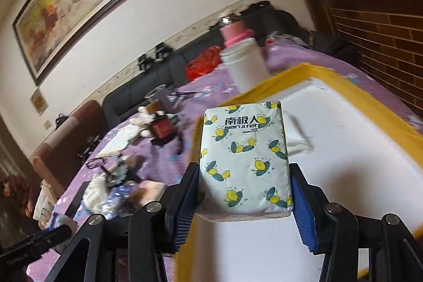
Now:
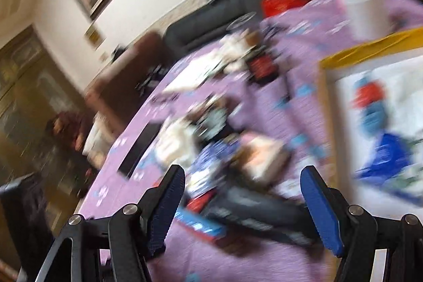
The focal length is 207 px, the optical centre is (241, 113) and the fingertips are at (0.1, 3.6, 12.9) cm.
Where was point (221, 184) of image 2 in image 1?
[120, 214]
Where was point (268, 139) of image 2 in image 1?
[160, 183]
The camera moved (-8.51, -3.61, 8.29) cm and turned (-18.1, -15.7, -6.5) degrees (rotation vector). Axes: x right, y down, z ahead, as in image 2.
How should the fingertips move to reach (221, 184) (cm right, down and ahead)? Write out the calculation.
Same point in image 1: (120, 214)
Lens distortion: too large to triangulate
Estimated depth ~ 21.0 cm
Right of the camera ~ -2.2 cm
Down from the camera ~ 7.5 cm
Offset = (right, down, depth) - fingertips = (-2.2, 7.5, 21.0) - (0.1, 3.6, 12.9) = (-2.3, 3.9, 8.1) cm
Would closing now pinch that exact spot? no
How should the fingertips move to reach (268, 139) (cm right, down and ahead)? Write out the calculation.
Same point in image 1: (160, 183)
Lens distortion: too large to triangulate
Estimated depth ~ 25.4 cm
Right of the camera = (x - centre x) * depth / focal length = (268 - 241) * 25.4 / 207 = 3.3 cm
Down from the camera = (y - centre y) * depth / focal length = (139 - 113) * 25.4 / 207 = 3.2 cm
Offset = (right, down, depth) - fingertips = (3.3, 3.2, 25.4) - (0.1, 3.6, 12.9) = (3.2, -0.4, 12.5) cm
Would closing now pinch that exact spot? no
